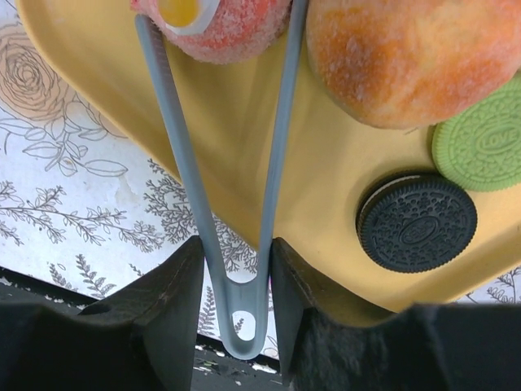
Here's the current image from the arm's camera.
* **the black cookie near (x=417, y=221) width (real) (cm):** 4
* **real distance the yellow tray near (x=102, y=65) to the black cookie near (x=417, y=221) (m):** 0.14
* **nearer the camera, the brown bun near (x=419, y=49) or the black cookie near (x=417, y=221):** brown bun
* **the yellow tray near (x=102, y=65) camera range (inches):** 5
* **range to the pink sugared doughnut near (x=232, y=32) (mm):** 99
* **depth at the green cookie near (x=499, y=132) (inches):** 5
